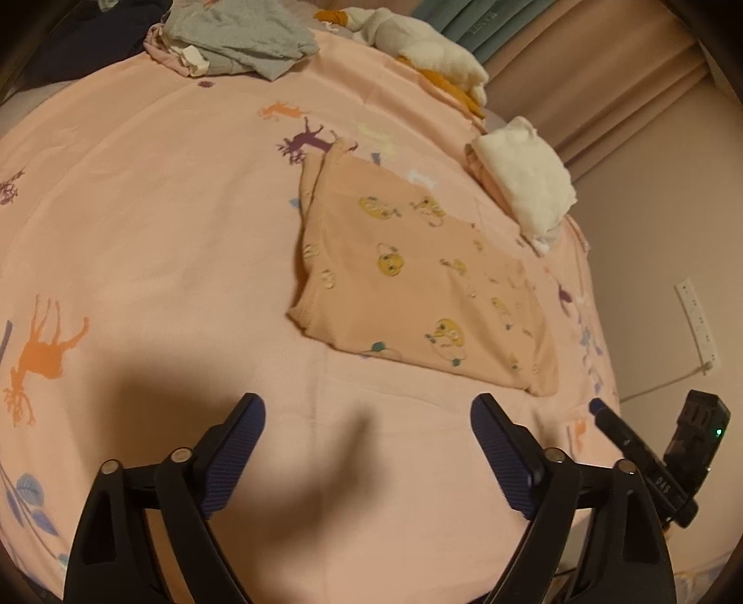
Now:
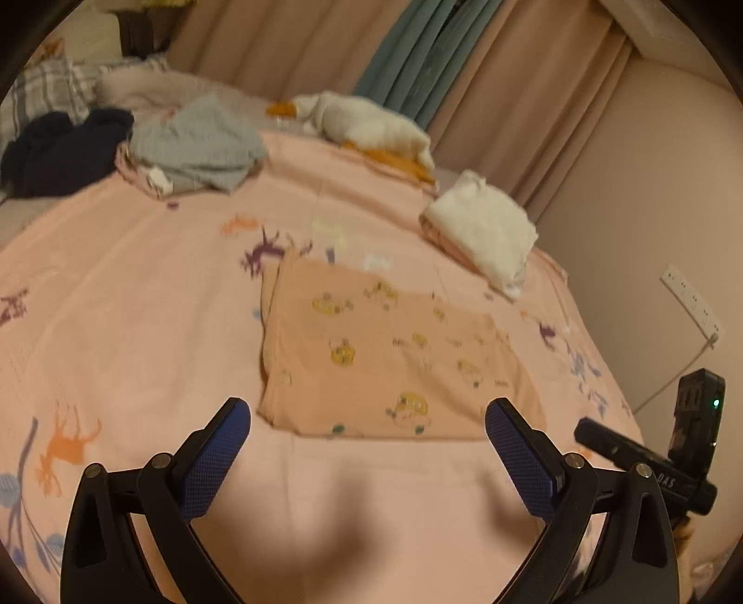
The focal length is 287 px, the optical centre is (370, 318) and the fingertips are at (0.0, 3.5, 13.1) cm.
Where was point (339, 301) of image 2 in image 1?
[387, 206]
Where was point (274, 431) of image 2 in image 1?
[307, 340]
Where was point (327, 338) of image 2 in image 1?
[374, 241]
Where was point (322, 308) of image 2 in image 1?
[369, 209]
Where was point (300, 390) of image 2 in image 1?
[341, 295]
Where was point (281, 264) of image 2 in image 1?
[326, 154]
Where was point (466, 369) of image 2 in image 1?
[500, 309]
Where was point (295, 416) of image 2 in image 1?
[334, 325]
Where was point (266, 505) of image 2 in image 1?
[289, 431]
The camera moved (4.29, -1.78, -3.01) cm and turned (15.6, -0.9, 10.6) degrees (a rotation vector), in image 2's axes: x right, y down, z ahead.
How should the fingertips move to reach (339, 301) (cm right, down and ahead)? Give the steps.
Match in image 1: (387, 206)
Lens distortion: small
Corrected for the turn = (387, 206) rotated by (-15.6, 0.9, -10.6) degrees = (378, 287)
Disparity in x = 378 − 339 = 39 px
Pixels from centre = 378 − 370 = 8 px
Depth = (focal length × move right − pixels from centre × move ahead) / disparity = (287 × 4.29 − 8 × (-3.01)) / 39 = (1231.23 − (-24.08)) / 39 = 1255.31 / 39 = 32.2 cm
Right of the camera = (x − centre x) × depth / focal length = (339 − 370) × 32.2 / 287 = -3.5 cm
Down from the camera = (y − centre y) × depth / focal length = (301 − 318) × 32.2 / 287 = -1.9 cm
Offset = (right, down, depth) − fingertips = (-3.5, -1.9, 32.2) − (0.0, 3.5, 13.1) = (-3.5, -5.4, 19.1) cm
Between the fingers? no
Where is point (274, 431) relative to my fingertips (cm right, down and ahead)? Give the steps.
Match in image 1: (307, 340)
Lens distortion: too large to triangulate
Depth ≈ 19.9 cm
Right of the camera ≈ -7.3 cm
Down from the camera ≈ 8.6 cm
Offset = (right, down, depth) − fingertips = (-7.3, 8.6, 19.9) − (0.0, 3.5, 13.1) = (-7.3, 5.1, 6.8) cm
Between the fingers? no
